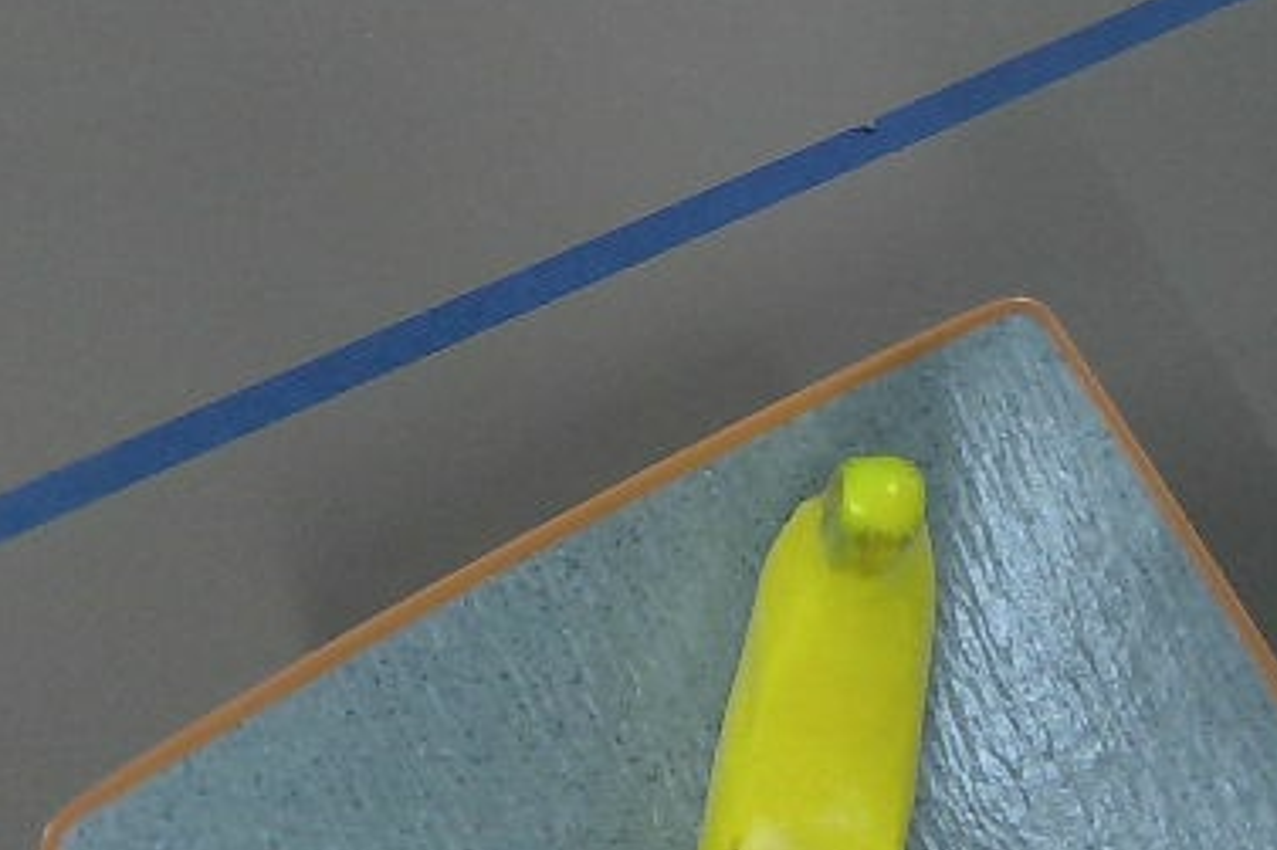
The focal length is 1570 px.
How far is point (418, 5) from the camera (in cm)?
39.3
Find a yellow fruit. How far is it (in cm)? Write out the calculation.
Pixel: (818, 750)
Edges: (722, 738), (916, 772)
Apparent span = sqrt((916 - 722)**2 + (772 - 738)**2) = 197 px
Actual span ~ 3.4 cm
Depth = focal length * actual span / apparent span = 1570 * 3.4 / 197 = 27.1 cm
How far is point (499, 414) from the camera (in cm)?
36.4
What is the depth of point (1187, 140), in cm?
40.4
